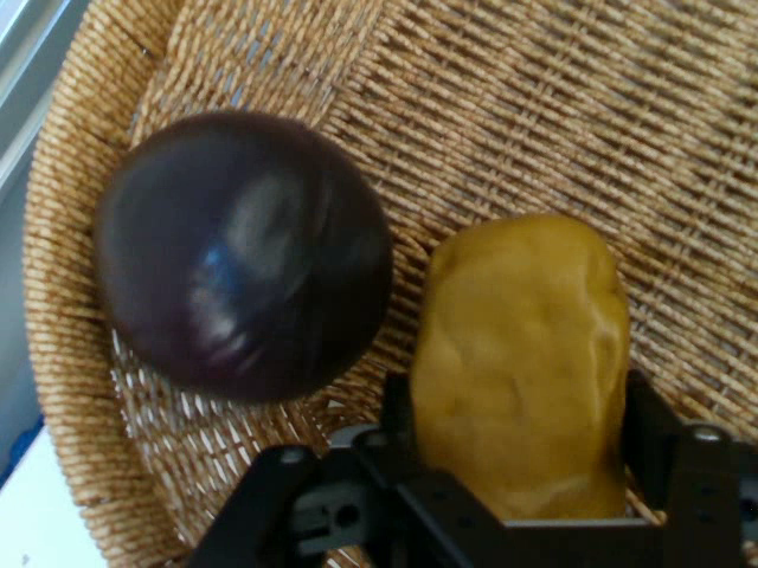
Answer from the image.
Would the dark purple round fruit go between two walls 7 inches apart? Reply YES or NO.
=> YES
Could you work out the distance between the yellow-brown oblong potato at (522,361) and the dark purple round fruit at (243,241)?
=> 2.8 inches
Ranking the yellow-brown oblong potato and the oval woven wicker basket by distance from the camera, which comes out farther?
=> the oval woven wicker basket
